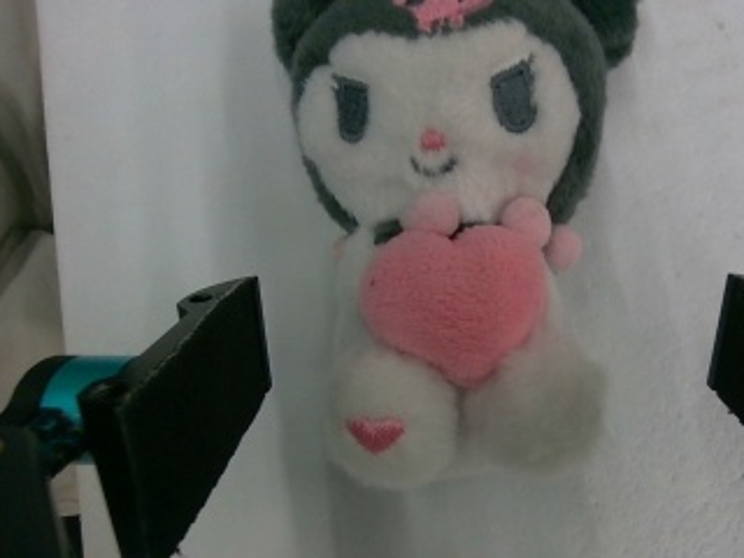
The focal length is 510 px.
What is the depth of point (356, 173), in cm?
8.9
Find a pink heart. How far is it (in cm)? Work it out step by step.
Position in the image: (454, 301)
Edge pixels: (385, 246), (531, 332)
Size in pixels = sqrt((531 - 385)**2 + (332 - 246)**2) = 169 px
True size ~ 2.6 cm
Distance = focal length * true size / size in pixels = 510 * 2.6 / 169 = 7.8 cm
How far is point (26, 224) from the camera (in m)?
0.319
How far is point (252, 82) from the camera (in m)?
0.143
